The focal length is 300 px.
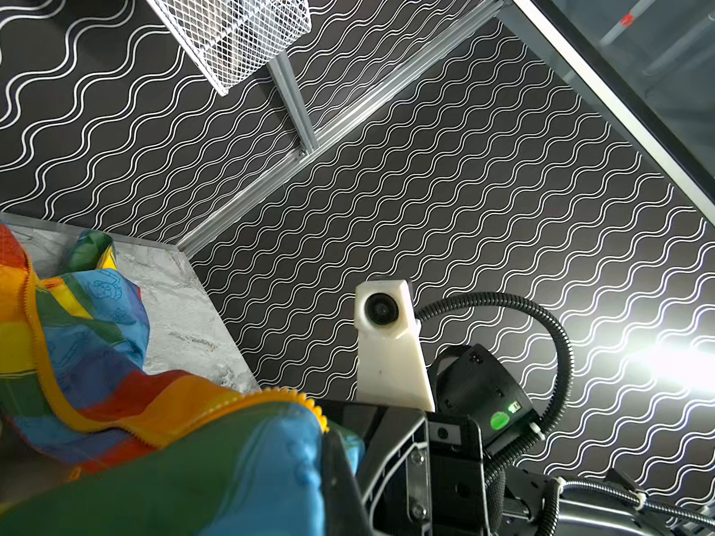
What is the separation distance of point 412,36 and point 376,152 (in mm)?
218

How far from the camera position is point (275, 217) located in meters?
0.683

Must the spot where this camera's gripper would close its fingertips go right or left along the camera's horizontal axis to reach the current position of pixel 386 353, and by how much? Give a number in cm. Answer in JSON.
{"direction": "right", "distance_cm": 2.8}

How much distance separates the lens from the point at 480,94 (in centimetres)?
67.2

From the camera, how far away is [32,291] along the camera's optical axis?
0.839ft

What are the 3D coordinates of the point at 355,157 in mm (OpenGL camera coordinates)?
(-7, 239, -681)

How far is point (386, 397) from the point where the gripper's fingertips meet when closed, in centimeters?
9.3

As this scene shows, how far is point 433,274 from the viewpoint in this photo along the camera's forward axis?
0.655 metres

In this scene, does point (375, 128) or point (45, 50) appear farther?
point (375, 128)

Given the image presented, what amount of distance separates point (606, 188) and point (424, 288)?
1.316 feet

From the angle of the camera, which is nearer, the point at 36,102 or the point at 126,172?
the point at 36,102

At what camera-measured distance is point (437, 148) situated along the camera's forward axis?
0.670m

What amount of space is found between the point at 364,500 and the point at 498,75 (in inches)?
31.82

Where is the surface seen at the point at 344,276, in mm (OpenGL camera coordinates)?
(-32, -16, -669)

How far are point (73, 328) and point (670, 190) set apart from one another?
97.2cm

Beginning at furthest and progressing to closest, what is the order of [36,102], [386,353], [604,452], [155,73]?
[604,452] → [155,73] → [36,102] → [386,353]

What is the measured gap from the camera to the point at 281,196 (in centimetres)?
68.6

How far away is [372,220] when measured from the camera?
67.3 centimetres

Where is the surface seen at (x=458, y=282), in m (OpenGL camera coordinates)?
(0.205, -0.026, -0.650)

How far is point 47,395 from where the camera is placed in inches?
8.86

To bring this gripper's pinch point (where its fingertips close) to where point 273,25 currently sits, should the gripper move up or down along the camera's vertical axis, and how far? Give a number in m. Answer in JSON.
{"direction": "up", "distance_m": 0.247}

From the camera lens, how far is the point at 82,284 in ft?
0.995

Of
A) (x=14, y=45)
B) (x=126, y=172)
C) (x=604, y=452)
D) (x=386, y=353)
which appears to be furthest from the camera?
(x=604, y=452)

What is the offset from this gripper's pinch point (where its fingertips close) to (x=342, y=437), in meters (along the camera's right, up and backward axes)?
(0.007, 0.000, 0.006)

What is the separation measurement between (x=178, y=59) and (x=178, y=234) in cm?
38.2

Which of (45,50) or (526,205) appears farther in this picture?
(526,205)

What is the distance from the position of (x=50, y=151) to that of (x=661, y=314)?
1016 millimetres
